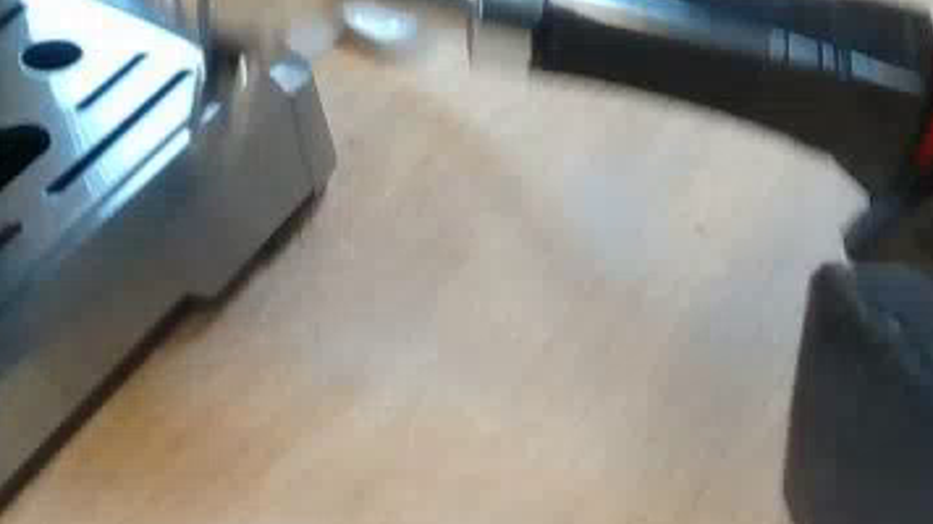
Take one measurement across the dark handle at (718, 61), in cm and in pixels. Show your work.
True size: about 6.9 cm
Edges: (539, 22), (929, 107)
Apparent size = sqrt((929 - 539)^2 + (107 - 22)^2) = 399 px
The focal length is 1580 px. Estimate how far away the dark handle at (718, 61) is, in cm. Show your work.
Depth = focal length * true size / apparent size = 1580 * 6.9 / 399 = 27.3 cm
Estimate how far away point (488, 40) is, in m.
0.299
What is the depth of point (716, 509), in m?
0.424
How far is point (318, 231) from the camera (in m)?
0.504
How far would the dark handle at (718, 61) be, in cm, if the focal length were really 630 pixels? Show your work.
Depth = focal length * true size / apparent size = 630 * 6.9 / 399 = 10.9 cm
